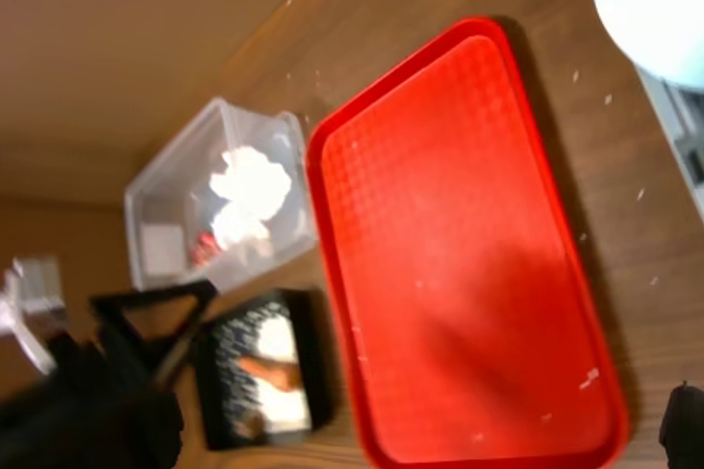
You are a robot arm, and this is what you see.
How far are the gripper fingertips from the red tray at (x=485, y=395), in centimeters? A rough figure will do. The red tray at (x=485, y=395) is 40cm away.
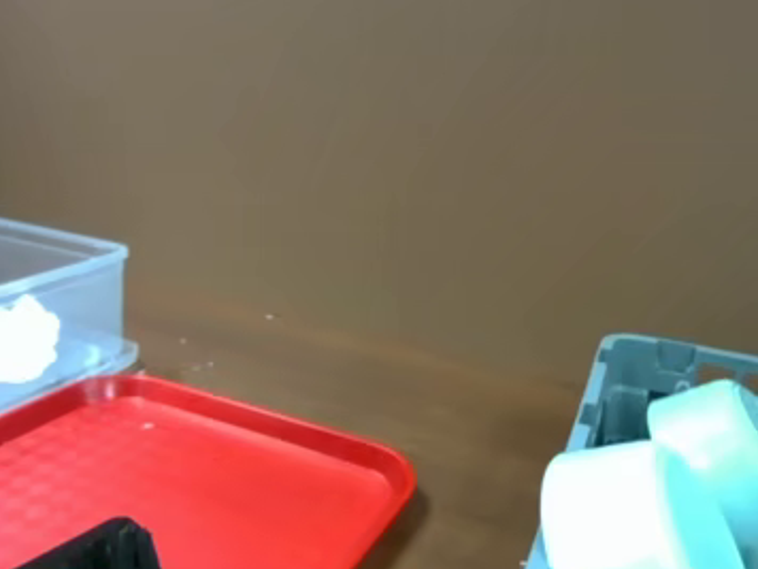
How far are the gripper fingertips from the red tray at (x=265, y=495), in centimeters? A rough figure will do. The red tray at (x=265, y=495) is 40cm away.
